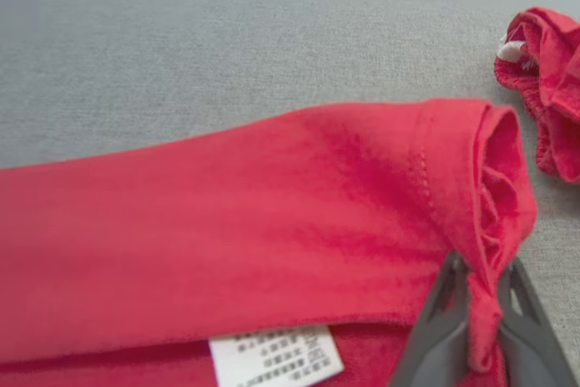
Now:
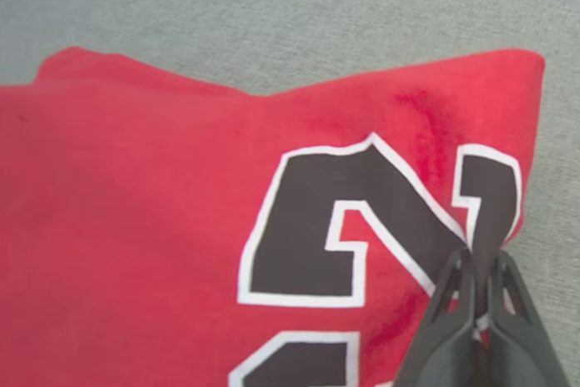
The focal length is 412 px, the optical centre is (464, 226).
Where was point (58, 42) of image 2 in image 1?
out of view
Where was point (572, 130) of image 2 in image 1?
[202, 93]
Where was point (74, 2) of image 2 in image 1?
out of view
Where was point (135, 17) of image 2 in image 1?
out of view
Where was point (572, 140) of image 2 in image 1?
[201, 100]
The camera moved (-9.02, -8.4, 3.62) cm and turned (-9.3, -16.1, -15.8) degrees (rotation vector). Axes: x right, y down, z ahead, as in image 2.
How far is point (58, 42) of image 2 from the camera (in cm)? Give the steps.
In image 1: out of view, so can't triangulate
Depth by eye ≈ 19.8 cm
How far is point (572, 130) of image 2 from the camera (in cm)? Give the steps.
In image 1: (202, 93)
Lens distortion: small
Corrected for the turn = (202, 93) rotated by (9.3, 16.1, 15.8) degrees = (380, -15)
Disparity in x = 380 - 572 = -192 px
Pixels from centre = 380 - 464 = -84 px
Depth = (focal length × move right - pixels from centre × move ahead) / disparity = (412 × (-9.02) - (-84) × 3.62) / (-192) = (-3716.24 - (-304.08)) / (-192) = -3412.16 / (-192) = 17.8 cm
